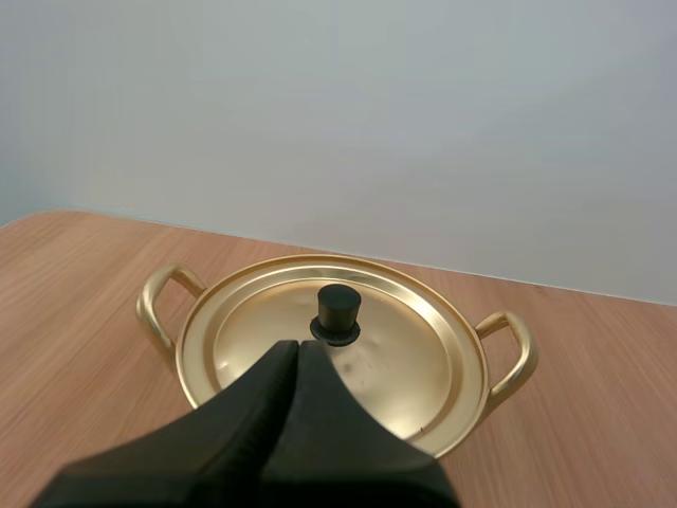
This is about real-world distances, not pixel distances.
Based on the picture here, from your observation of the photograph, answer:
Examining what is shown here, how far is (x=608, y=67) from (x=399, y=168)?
0.627 ft

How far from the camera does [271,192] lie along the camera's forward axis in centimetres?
41.6

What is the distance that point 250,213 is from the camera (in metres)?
0.431

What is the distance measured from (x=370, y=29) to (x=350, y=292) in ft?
0.759

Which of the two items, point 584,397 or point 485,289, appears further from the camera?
point 485,289

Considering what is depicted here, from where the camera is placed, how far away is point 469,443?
0.265m

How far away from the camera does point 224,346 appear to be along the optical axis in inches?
8.72

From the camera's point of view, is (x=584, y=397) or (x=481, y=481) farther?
(x=584, y=397)

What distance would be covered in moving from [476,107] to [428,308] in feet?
0.666

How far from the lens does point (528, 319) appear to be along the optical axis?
0.388m

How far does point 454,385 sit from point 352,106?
0.258 meters

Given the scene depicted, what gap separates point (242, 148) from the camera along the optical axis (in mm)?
394

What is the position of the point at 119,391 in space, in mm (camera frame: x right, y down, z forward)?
(-147, 89, 264)

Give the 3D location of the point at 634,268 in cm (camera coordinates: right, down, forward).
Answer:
(30.3, 1.6, 42.8)

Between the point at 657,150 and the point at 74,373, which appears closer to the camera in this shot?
the point at 74,373

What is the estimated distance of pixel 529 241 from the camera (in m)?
0.423

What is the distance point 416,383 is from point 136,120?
0.351 metres

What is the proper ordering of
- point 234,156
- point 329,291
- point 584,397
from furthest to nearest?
point 234,156 → point 584,397 → point 329,291

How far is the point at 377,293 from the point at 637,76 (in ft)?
0.953

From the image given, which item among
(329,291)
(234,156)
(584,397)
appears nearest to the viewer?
(329,291)

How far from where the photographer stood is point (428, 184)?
401 millimetres

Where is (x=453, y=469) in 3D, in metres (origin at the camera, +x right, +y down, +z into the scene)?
(0.065, 0.131, 0.248)

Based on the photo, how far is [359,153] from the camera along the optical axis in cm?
38.9
